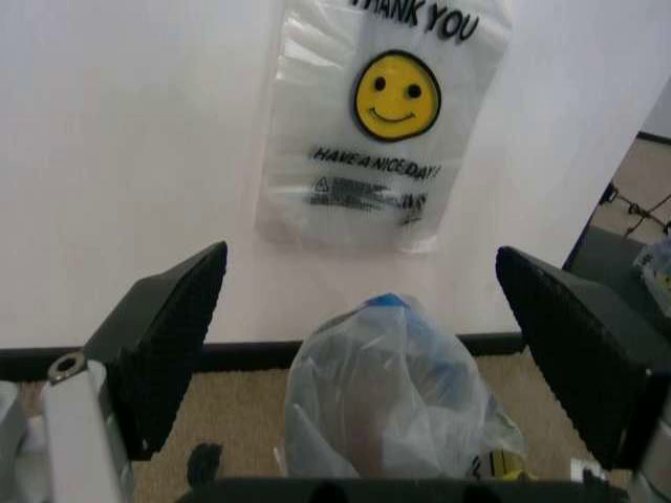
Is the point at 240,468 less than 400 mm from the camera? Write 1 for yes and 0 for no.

0

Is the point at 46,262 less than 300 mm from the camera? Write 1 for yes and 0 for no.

0

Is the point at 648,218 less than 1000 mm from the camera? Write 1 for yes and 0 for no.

0

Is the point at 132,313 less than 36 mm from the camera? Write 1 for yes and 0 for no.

0

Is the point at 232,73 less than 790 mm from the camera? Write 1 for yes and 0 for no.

1

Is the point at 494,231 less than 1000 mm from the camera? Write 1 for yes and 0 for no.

1

